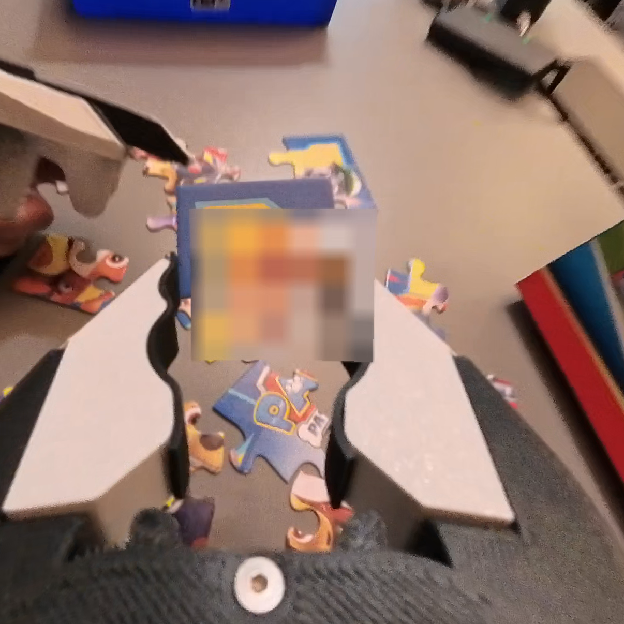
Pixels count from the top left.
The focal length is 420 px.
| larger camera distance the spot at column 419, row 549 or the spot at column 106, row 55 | spot at column 106, row 55 |
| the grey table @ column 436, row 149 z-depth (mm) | 394 |
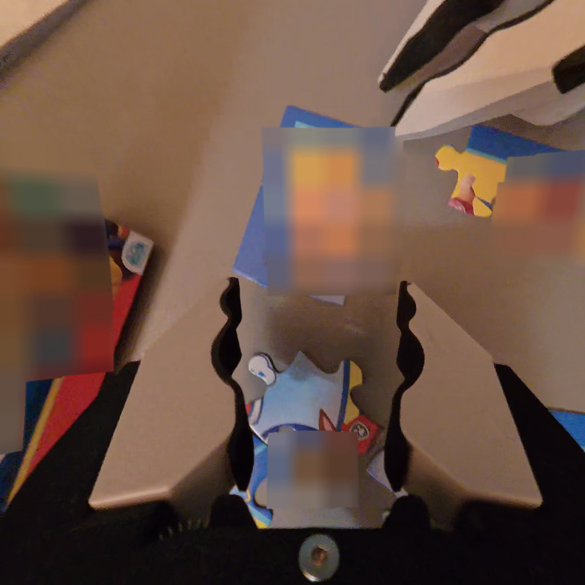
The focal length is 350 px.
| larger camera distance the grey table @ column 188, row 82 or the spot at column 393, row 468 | grey table @ column 188, row 82 |
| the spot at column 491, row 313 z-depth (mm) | 166 |
